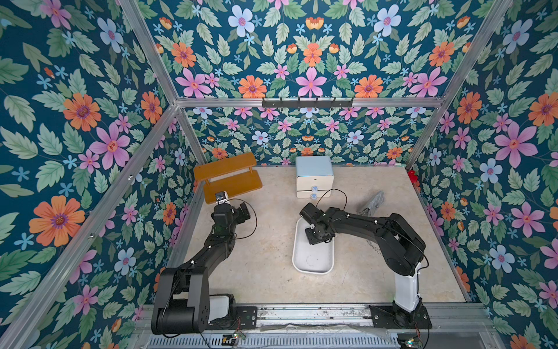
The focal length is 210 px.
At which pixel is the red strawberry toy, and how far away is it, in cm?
(413, 178), 119.2 cm
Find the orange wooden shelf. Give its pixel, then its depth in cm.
(251, 181), 116.1 cm
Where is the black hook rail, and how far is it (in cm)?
(334, 103), 93.6 cm
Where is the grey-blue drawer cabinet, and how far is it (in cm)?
(314, 176), 96.4 cm
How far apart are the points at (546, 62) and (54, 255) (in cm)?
134.8
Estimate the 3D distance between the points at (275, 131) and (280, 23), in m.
0.46
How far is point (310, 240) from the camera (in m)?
0.84
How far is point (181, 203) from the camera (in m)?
1.05
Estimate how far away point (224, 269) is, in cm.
86.0
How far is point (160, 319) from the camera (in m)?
0.42
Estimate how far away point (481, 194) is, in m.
0.79
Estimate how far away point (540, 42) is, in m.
0.59
